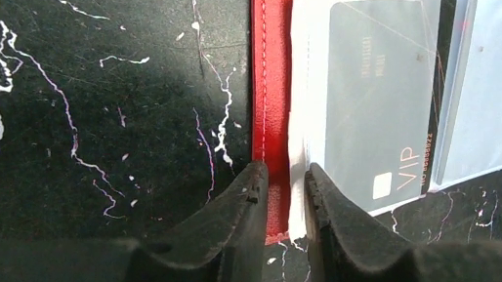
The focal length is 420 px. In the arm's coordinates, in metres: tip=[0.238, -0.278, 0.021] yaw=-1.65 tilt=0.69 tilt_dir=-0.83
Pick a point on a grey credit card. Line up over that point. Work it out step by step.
Grey credit card: pixel (391, 33)
Where the gripper would land: (280, 167)
Offset right in the picture ≈ 0.039 m
Offset up in the picture ≈ 0.046 m
Picture right, in the arm's axes = (cos(yaw), sin(yaw)) = (cos(-1.65), sin(-1.65)) = (-0.079, -0.997)
Picture up, in the arm's axes = (-sin(yaw), cos(yaw)) = (0.997, -0.079)
Move = offset right · picture right + offset up · picture up = 0.039 · (-0.079, -0.997) + 0.046 · (0.997, -0.079) = (0.043, -0.043) m
New position = tip + move = (0.238, -0.278) + (0.043, -0.043) = (0.281, -0.321) m
Length of the move = √(0.043² + (-0.043)²) = 0.061 m
Lined up to begin with (within 0.02 m)? 0.061 ≥ 0.02, so no
